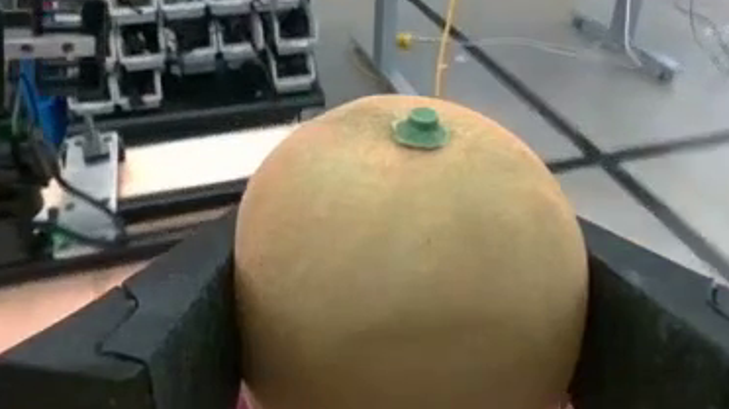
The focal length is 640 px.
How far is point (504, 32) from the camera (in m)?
3.185
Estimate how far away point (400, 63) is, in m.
2.847
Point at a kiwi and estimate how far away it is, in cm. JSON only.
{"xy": [406, 280], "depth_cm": 7.4}
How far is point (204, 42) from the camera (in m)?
2.179
